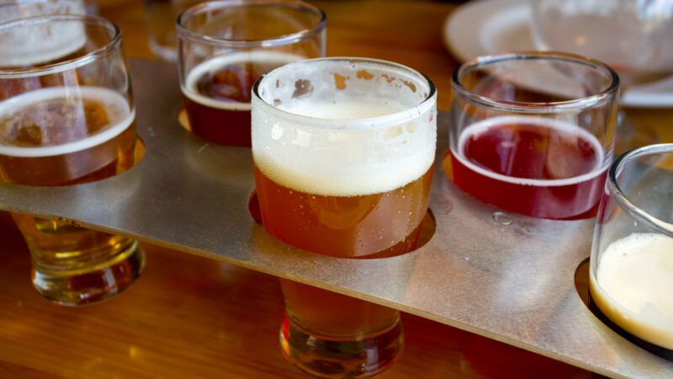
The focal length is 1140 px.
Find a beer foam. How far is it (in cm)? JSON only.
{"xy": [533, 122], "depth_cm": 43.4}
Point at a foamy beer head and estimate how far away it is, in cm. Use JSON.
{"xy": [344, 125], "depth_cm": 36.7}
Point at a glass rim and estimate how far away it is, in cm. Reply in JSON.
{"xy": [354, 120], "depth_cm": 36.6}
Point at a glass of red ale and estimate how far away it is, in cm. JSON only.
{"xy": [533, 132], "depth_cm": 43.3}
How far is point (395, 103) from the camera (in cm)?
41.7
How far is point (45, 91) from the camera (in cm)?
42.4
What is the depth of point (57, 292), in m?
0.447
